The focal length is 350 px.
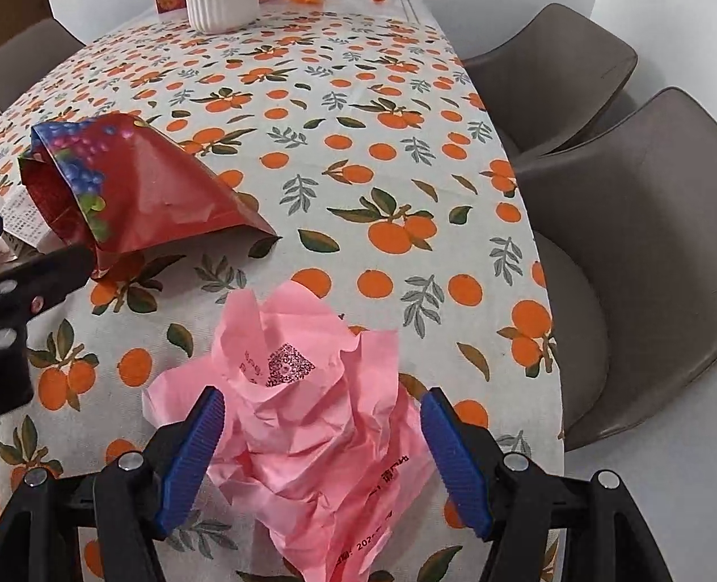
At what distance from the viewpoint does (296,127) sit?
0.262 m

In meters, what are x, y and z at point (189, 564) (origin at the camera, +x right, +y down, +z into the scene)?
(-0.069, 0.119, 0.103)

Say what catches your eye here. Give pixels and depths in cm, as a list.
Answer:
- crumpled pink paper [304,439]: 10.3 cm

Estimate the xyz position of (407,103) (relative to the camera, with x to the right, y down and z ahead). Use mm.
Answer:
(51, -181, 302)

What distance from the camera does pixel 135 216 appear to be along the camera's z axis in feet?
0.462

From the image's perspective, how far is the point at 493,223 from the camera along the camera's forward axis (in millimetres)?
223

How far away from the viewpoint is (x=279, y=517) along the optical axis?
3.89 inches

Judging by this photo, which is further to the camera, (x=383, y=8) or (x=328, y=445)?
(x=383, y=8)

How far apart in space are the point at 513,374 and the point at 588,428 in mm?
381

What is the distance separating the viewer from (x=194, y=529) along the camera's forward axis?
112 mm

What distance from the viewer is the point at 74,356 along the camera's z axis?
14.4 centimetres

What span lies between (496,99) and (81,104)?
942 millimetres

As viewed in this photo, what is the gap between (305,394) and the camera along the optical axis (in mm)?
104

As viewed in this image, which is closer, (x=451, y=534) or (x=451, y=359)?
(x=451, y=534)

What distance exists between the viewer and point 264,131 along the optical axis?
0.256 m

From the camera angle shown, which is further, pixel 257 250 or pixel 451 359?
pixel 257 250

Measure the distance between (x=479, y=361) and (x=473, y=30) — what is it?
39.68 inches

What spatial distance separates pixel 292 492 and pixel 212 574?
2.61 inches
